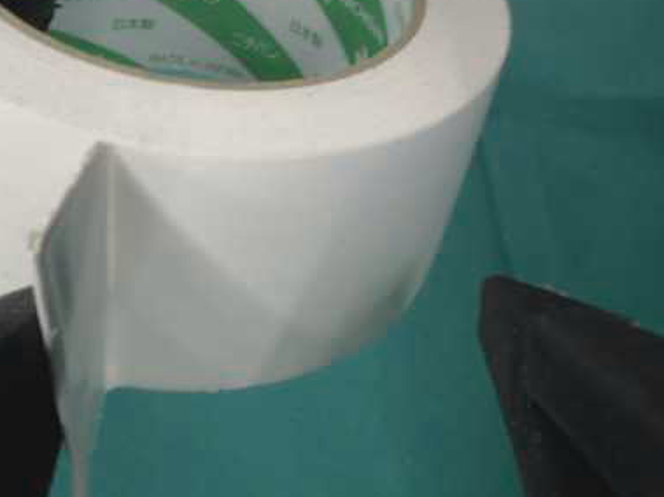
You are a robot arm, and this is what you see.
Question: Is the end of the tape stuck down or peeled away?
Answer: Peeled away from the roll

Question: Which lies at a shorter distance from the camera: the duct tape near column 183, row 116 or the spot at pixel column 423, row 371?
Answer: duct tape near column 183, row 116

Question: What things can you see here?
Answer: A roll of whitish tape, a teal surface and dark gripper fingers.

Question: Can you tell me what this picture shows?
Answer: A close-up of a whitish roll of tape with its loose end sticking out, between two dark gripper fingers over a teal surface.

